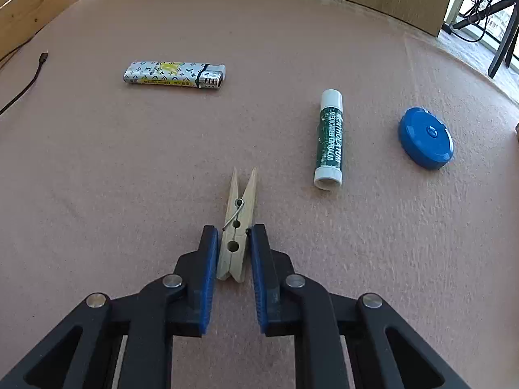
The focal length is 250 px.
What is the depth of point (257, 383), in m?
0.089
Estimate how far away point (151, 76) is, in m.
0.178
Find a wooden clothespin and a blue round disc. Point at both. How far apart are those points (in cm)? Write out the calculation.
Wooden clothespin: at (239, 212), depth ≈ 12.7 cm
Blue round disc: at (424, 137), depth ≈ 13.7 cm
Offset across the image ≈ 13.9 cm
Depth offset = 13.7 − 12.7 = 1.0 cm
Total distance = √(offset across the image² + depth offset²) = √(13.9² + 1.0²) = 13.9 cm
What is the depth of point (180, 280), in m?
0.077
